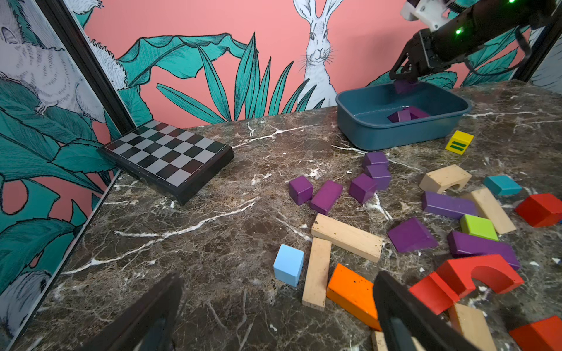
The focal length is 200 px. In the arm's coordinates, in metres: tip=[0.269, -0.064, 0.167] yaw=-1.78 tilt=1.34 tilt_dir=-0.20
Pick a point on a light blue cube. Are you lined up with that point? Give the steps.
Light blue cube: at (287, 266)
Going straight down, the gripper lands: below the image
Offset right in the image ≈ 0.005 m
Offset up in the image ≈ 0.067 m
Image right, in the arm's axes = (cos(yaw), sin(yaw)) = (cos(-1.78), sin(-1.78)) = (-0.208, -0.978)
Image up, in the arm's axes = (-sin(yaw), cos(yaw)) = (0.978, -0.208)
Move = offset right · image right + offset up · image up = 0.005 · (-0.208, -0.978) + 0.067 · (0.978, -0.208) = (0.064, -0.019) m
New position = tip + move = (0.269, -0.064) + (0.064, -0.019) = (0.333, -0.083) m
Distance to move = √(0.064² + (-0.019)²) = 0.067 m
Lined up (within 0.02 m)? 0.067 ≥ 0.02, so no
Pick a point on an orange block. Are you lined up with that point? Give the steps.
Orange block: at (350, 289)
Going straight down, the gripper lands: below the image
Offset right in the image ≈ 0.070 m
Offset up in the image ≈ 0.042 m
Image right, in the arm's axes = (cos(yaw), sin(yaw)) = (cos(-1.78), sin(-1.78)) = (-0.208, -0.978)
Image up, in the arm's axes = (-sin(yaw), cos(yaw)) = (0.978, -0.208)
Move = offset right · image right + offset up · image up = 0.070 · (-0.208, -0.978) + 0.042 · (0.978, -0.208) = (0.027, -0.077) m
New position = tip + move = (0.269, -0.064) + (0.027, -0.077) = (0.296, -0.141) m
Distance to move = √(0.027² + (-0.077)²) = 0.082 m
Lined up (within 0.02 m)? 0.082 ≥ 0.02, so no
